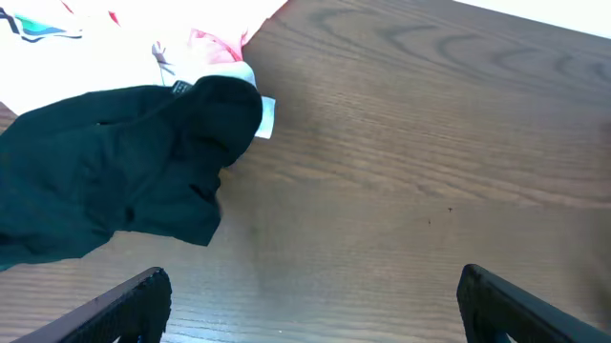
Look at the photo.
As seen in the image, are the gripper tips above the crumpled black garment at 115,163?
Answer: no
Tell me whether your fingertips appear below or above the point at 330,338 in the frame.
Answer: above
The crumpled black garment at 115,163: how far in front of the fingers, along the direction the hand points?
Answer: about 198 millimeters
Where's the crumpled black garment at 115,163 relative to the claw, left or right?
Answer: left
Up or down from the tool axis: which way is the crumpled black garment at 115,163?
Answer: down
